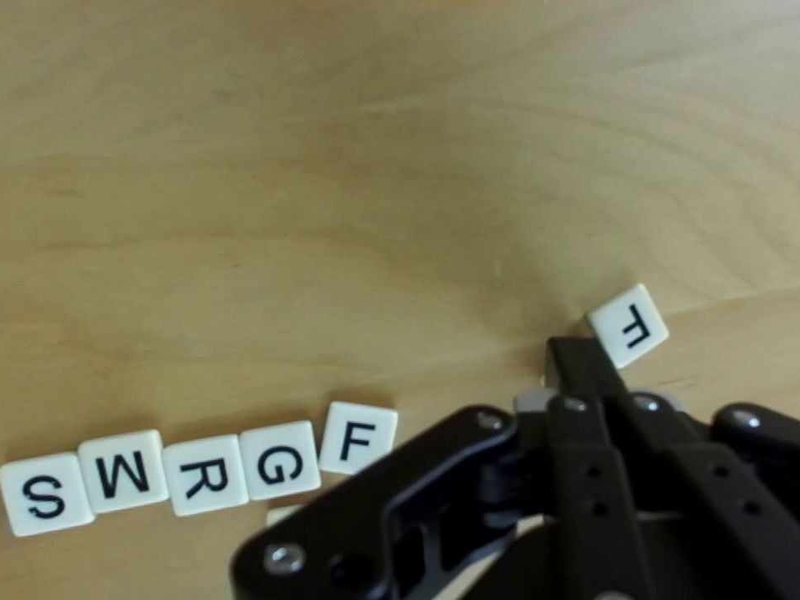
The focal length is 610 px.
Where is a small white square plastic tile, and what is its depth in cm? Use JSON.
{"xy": [121, 465], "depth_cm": 15.3}
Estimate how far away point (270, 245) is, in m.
0.16
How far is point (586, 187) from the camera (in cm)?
17.1
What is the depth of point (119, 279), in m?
0.15
